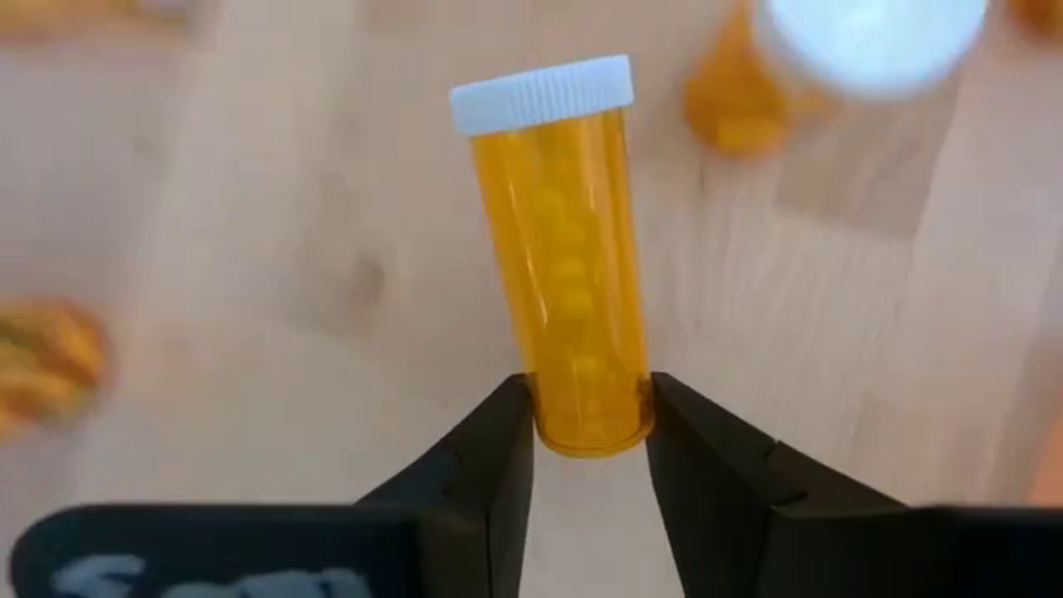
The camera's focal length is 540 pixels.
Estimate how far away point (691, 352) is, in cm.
17.2
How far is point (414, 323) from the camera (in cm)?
17.0
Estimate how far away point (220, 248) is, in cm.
16.9
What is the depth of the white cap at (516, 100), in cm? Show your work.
Real size ≈ 2.5 cm
Edges: (454, 113), (630, 78)
Apparent size = √((630 − 454)² + (113 − 78)²) = 179 px
Distance from the camera = focal length × real size / apparent size = 540 × 2.5 / 179 = 7.5 cm
